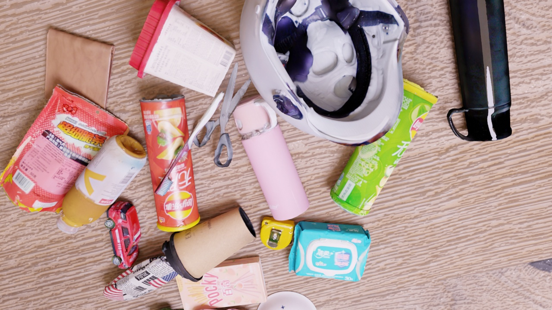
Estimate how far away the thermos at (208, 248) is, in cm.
67.1
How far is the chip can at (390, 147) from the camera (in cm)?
61.8
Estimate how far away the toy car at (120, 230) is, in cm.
69.0
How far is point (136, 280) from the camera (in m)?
0.681
